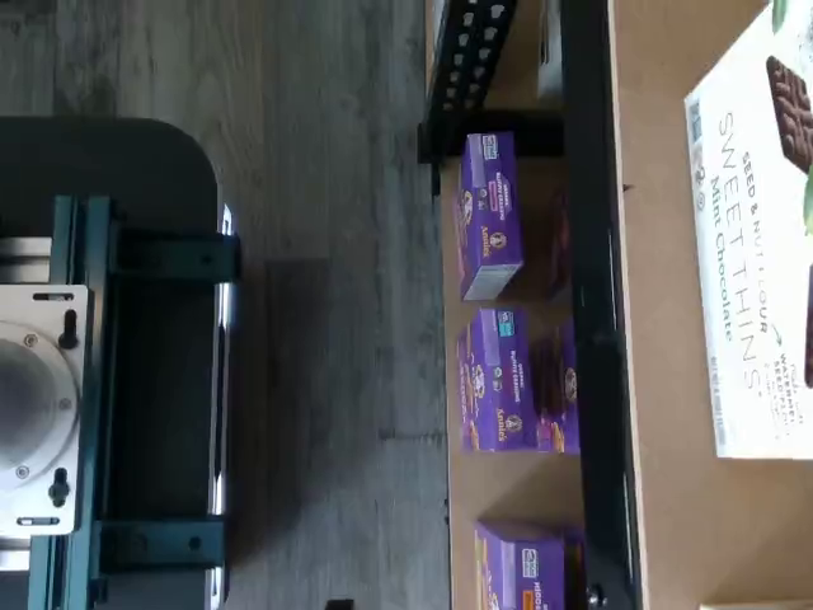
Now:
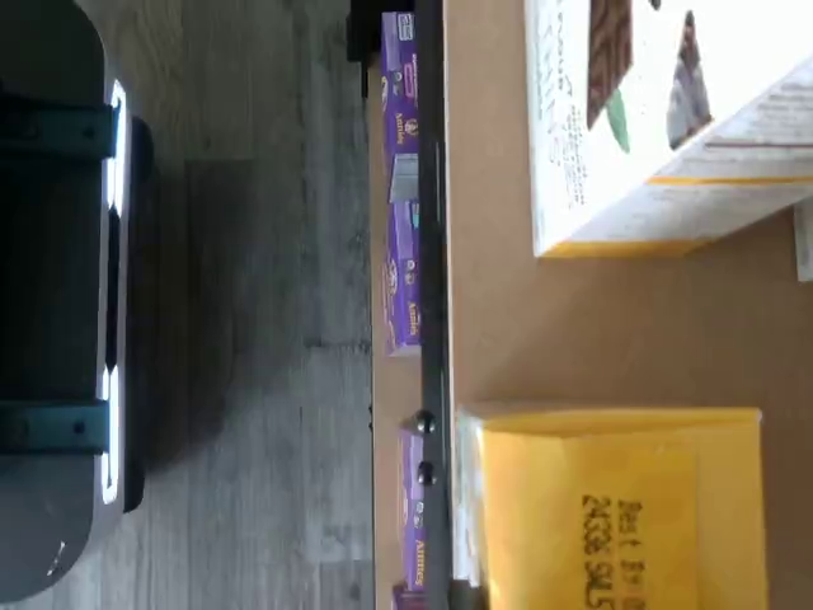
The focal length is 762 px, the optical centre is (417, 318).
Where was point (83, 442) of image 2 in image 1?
[198, 558]
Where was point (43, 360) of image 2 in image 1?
[159, 474]
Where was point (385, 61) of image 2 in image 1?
[470, 178]
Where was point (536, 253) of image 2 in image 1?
[722, 454]
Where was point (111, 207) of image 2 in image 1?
[220, 326]
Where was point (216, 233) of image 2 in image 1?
[295, 328]
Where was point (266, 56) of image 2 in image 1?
[341, 160]
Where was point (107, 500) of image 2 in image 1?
[214, 608]
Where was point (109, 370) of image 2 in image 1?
[216, 481]
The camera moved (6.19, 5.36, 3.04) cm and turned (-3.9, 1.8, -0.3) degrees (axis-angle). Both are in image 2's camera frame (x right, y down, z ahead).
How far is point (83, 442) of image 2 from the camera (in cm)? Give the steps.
Same point in image 1: (198, 558)
Lens distortion: small
Corrected for the turn = (198, 558) rotated by (3.9, -1.8, 0.3) degrees = (175, 503)
Disparity in x = 175 - 83 = 92 px
Pixels from centre = 175 - 417 = -242 px
Depth = (focal length * move right - pixels from centre * move ahead) / disparity = (762 * 6.19 - (-242) * 3.04) / 92 = (4716.78 - (-735.68)) / 92 = 5452.46 / 92 = 59.3 cm
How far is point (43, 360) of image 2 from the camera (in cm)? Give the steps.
Same point in image 1: (159, 474)
Lens distortion: small
Corrected for the turn = (159, 474) rotated by (3.9, -1.8, 0.3) degrees = (134, 421)
Disparity in x = 134 - 43 = 91 px
Pixels from centre = 134 - 417 = -283 px
Depth = (focal length * move right - pixels from centre * move ahead) / disparity = (762 * 6.19 - (-283) * 3.04) / 91 = (4716.78 - (-860.32)) / 91 = 5577.1 / 91 = 61.3 cm
